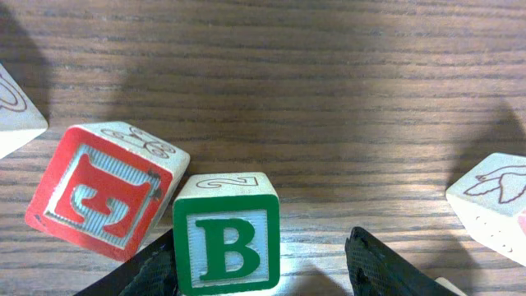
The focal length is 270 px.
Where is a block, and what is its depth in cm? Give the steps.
Position in the image: (227, 202)
Endpoints: (174, 235), (278, 231)
Size in pixels = √((278 - 174)² + (235 - 231)²) = 104 px
True size ≈ 2.9 cm
Depth = focal length · true size / size in pixels = 270 · 2.9 / 104 = 7.5 cm
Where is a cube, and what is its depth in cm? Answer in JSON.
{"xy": [22, 122], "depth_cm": 8.2}
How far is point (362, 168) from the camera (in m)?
0.110
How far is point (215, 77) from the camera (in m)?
0.098
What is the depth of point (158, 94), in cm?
9.7
